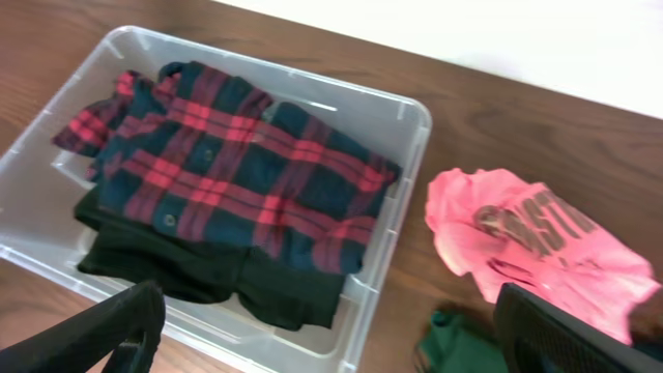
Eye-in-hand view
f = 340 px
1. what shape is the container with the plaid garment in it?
it's a rectangle with rounded corners.
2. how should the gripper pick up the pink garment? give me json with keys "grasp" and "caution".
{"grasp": "pinch a raised fold of the fabric and lift slowly", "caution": "don't drag or snag the cloth"}
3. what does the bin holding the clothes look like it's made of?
it looks like clear plastic.
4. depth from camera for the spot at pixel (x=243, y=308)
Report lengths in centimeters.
The camera is 38.3 cm from the spot at pixel (x=243, y=308).
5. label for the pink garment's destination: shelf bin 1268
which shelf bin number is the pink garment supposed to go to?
shelf bin 1268
